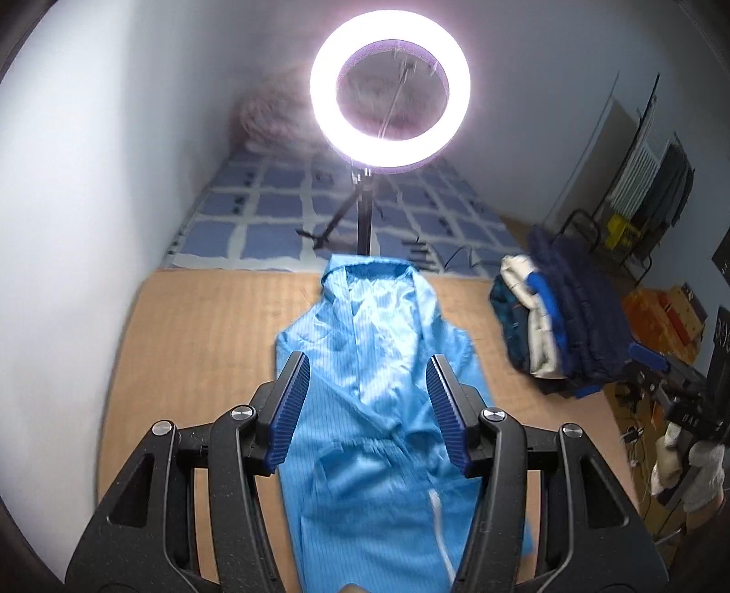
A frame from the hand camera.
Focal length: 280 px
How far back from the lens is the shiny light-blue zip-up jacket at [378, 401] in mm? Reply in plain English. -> The shiny light-blue zip-up jacket at [378, 401] appears at a camera distance of 376 mm.
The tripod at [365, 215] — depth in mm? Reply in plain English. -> In camera coordinates, the tripod at [365, 215] has a depth of 525 mm.
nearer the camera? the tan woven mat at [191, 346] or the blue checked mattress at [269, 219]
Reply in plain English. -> The nearer to the camera, of the tan woven mat at [191, 346] and the blue checked mattress at [269, 219], is the tan woven mat.
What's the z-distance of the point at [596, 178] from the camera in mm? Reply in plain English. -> By my estimate, the point at [596, 178] is 1772 mm from the camera.
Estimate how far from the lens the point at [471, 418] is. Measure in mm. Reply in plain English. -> The point at [471, 418] sits 74 mm from the camera.
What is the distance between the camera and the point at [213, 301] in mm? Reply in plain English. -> Relative to the camera, the point at [213, 301] sits at a depth of 431 mm.
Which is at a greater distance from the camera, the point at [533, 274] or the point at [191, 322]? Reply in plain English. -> Given the point at [533, 274] and the point at [191, 322], the farther one from the lens is the point at [533, 274].
